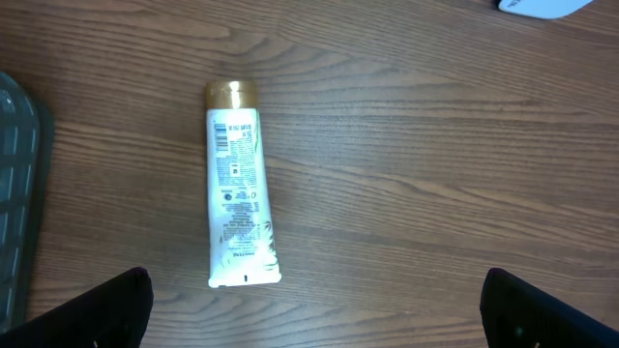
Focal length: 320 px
Question: On which side of the barcode does the gripper appear in the picture, right or left?
Answer: right

Question: Are the parallel jaws to the right of the white tube?
Answer: Yes.

Question: After a forward step of 13 inches, would the gripper's fingertips sit beyond the barcode?
Answer: Yes.

Question: On the screen, to get to the barcode, which vertical direction does the white tube need to take?
Answer: up

Question: After a forward step of 3 inches, would the gripper's fingertips sit beyond the white tube?
Answer: No.

